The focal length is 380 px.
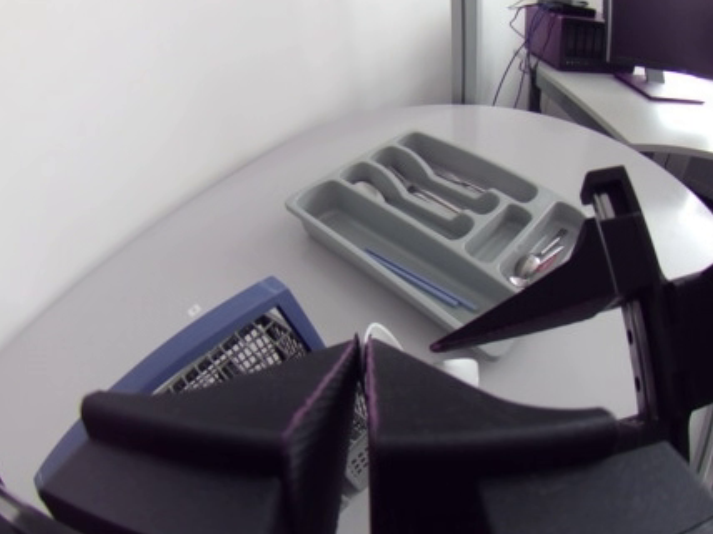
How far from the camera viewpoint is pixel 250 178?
2.325ft

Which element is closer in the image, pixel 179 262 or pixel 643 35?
pixel 179 262

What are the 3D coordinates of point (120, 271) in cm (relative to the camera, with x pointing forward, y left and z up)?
(57.1, 41.4, -1.4)

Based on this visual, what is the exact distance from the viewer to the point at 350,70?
0.849 metres

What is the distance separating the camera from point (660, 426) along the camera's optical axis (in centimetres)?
9.5

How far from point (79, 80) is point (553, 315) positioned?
682mm

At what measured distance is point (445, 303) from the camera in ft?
1.440

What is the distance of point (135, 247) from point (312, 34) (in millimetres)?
577

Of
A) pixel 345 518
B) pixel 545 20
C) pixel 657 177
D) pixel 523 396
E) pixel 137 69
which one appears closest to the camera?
pixel 345 518

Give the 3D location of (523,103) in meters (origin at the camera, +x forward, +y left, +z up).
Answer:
(1.379, -0.705, 0.688)

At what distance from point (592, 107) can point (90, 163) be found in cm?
113.9

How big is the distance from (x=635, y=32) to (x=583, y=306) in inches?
45.11

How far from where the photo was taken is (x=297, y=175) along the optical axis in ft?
2.266

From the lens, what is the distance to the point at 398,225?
490mm

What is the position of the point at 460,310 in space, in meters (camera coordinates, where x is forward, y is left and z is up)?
(0.430, -0.122, -0.052)

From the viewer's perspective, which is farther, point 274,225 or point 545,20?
point 545,20

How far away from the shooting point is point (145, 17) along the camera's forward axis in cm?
45.7

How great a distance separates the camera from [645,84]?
2.911ft

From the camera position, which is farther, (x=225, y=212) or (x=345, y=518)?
(x=225, y=212)

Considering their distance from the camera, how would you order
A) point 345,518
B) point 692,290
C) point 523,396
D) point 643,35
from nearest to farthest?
point 692,290
point 345,518
point 523,396
point 643,35

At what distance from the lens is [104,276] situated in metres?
0.567

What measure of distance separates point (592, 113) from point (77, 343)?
1224mm

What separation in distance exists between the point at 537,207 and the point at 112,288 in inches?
26.74
